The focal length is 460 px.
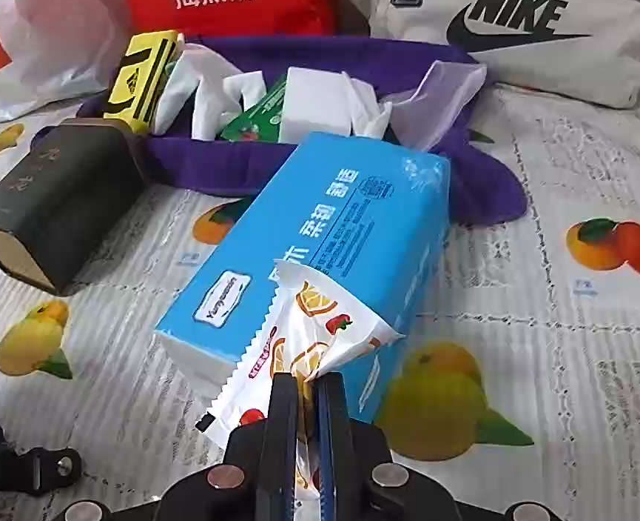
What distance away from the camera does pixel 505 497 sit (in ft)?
0.552

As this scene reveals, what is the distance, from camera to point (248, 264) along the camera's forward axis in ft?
0.641

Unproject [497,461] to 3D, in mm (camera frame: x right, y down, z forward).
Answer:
(81, 90, 181)

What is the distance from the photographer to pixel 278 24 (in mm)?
439

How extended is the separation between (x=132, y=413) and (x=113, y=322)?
0.066 metres

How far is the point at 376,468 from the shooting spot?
79 millimetres

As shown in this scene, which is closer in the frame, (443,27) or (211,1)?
(443,27)

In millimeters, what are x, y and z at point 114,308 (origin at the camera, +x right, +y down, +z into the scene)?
(-127, 29, 261)

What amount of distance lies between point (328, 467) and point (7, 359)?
25.8 cm

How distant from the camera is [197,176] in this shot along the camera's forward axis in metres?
0.315

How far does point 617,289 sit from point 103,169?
343 millimetres

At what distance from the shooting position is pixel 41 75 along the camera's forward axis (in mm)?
427

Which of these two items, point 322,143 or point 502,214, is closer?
point 322,143

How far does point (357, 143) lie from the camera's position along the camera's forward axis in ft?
0.817

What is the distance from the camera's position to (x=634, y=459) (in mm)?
167

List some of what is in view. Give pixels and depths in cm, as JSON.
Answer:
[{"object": "purple cloth tray", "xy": [475, 188], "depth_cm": 27.7}, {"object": "grey Nike pouch", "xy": [519, 3], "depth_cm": 34.9}, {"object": "blue tissue pack", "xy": [319, 240], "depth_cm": 20.0}, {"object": "white fruit-print snack packet", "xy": [289, 350], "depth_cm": 12.8}]

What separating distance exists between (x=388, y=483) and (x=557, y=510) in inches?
5.71

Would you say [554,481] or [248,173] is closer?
[554,481]
